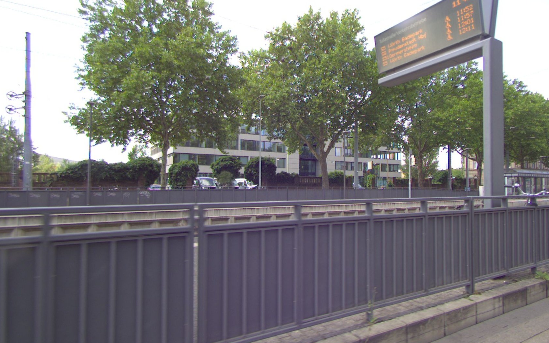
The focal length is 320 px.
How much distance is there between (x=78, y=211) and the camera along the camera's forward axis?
10.8 m

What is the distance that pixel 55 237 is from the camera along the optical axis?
9666 millimetres

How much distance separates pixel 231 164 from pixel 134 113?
16.2m

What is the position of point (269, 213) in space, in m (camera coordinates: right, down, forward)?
(-0.21, 1.79, 14.22)

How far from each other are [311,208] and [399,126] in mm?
27160

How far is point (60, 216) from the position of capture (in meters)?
10.5

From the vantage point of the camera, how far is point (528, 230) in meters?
3.95

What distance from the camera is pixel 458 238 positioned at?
10.7 feet

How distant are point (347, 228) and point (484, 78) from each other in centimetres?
403

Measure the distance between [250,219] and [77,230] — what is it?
248 inches

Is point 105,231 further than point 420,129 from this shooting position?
No

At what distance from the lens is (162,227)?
11212 mm

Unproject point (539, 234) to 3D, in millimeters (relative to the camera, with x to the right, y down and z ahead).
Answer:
(3441, 785, 4097)

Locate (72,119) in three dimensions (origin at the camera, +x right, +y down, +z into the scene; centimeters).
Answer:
(-1379, -341, 2210)

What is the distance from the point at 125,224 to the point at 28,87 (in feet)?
52.8

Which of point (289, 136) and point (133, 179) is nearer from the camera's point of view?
point (133, 179)

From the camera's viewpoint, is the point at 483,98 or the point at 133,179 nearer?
the point at 483,98

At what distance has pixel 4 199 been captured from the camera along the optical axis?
13128 mm

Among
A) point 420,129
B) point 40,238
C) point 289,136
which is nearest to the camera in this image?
point 40,238

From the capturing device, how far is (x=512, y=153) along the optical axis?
65517mm

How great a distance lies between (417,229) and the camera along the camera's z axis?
113 inches

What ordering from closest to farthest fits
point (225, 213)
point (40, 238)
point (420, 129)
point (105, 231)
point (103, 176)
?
point (40, 238), point (105, 231), point (225, 213), point (103, 176), point (420, 129)

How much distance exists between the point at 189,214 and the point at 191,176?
2420 centimetres
